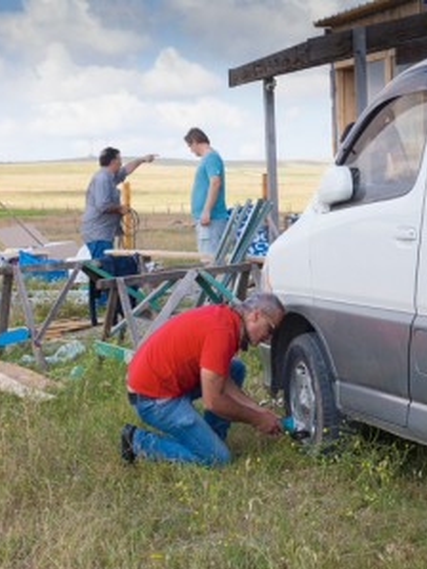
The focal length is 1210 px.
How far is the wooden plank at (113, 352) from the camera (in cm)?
928.9
